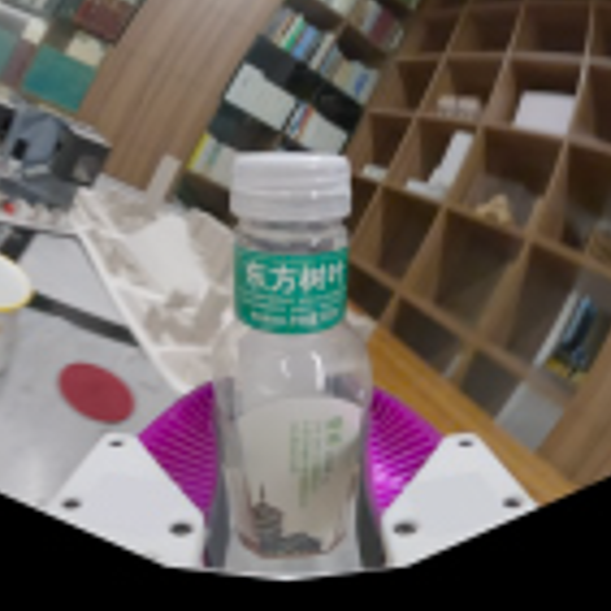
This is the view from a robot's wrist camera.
<question>Less than 0.81 m from the camera: is that where pixel (227,15) is? Yes or no?</question>
<answer>no</answer>
<question>Depth of pixel (36,288) from the viewer?</question>
<answer>roughly 0.43 m</answer>
<question>depth from camera for pixel (574,145)</question>
<answer>roughly 1.22 m</answer>
<question>Work out how far pixel (530,361) is from pixel (565,145).</question>
<answer>roughly 1.22 m</answer>
<question>the depth at pixel (565,145)?</question>
<answer>roughly 1.25 m</answer>
